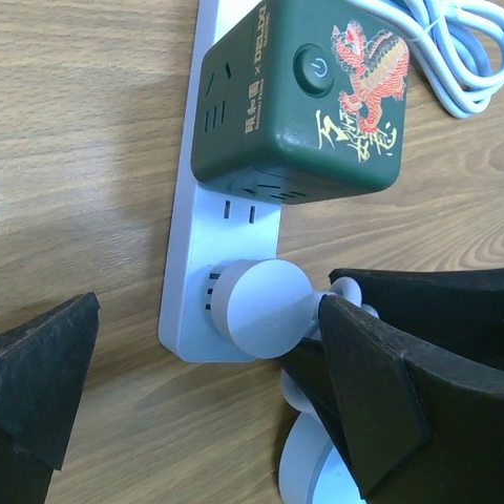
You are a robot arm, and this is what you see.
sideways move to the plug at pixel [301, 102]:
Right: 28 mm.
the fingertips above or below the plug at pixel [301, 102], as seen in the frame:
Below.
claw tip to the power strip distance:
37 mm.
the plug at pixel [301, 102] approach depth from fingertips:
27 mm.
